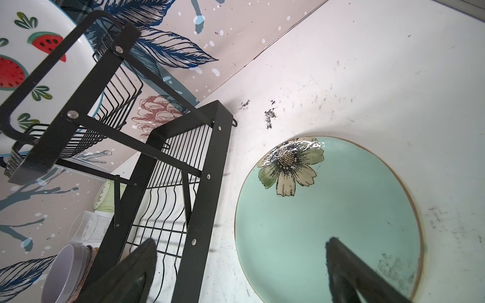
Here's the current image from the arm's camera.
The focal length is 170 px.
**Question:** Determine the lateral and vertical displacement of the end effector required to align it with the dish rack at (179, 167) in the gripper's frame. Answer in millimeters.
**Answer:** Left 91 millimeters / down 50 millimeters

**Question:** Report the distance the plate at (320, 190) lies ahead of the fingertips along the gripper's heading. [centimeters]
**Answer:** Approximately 11.3 centimeters

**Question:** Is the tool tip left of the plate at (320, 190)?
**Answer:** Yes

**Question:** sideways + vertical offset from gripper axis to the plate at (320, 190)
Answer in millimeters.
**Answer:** Right 105 millimeters / down 56 millimeters

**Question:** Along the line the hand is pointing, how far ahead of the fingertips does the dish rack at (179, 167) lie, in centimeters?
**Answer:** Approximately 15.5 centimeters

